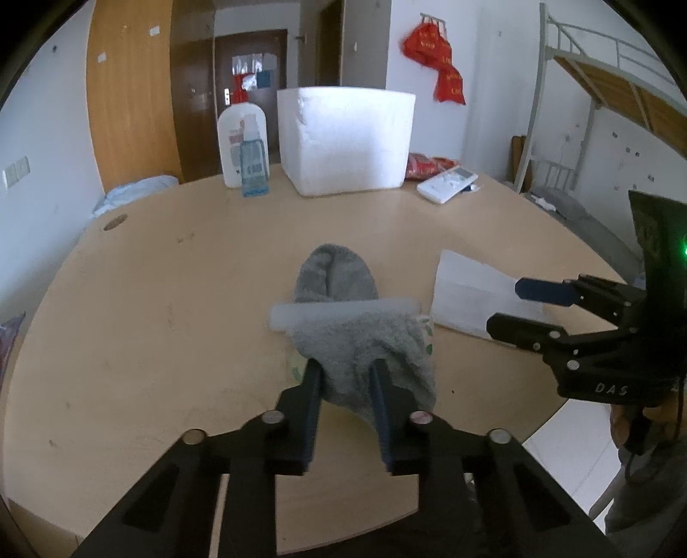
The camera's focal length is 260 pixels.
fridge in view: no
sensor-to-white foam box distance: 311mm
pump bottle pixel: (238, 137)
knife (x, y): not visible
the surface at (144, 448) camera depth: 110mm
small blue bottle position in the image: (253, 160)
